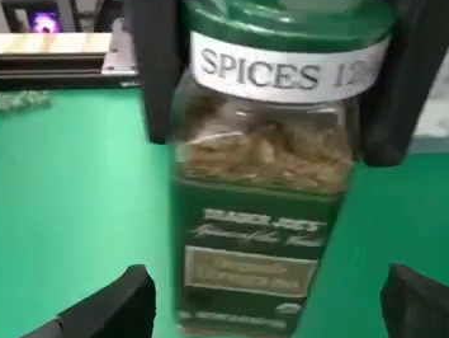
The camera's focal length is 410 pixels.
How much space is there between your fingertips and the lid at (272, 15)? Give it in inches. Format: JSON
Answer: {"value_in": 2.6}
